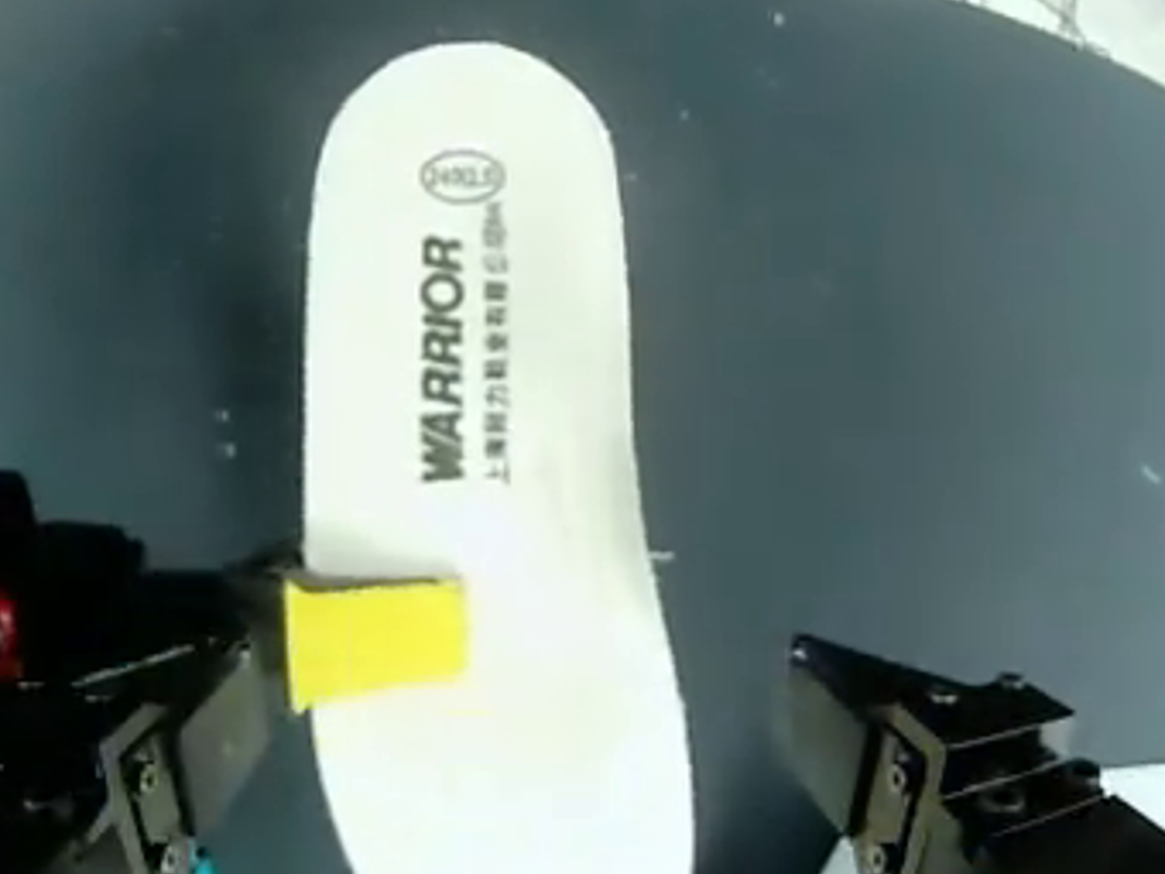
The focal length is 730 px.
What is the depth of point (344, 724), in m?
0.142
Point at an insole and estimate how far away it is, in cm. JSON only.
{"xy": [508, 800], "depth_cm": 14.6}
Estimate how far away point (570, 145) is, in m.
0.149
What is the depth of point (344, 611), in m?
0.127
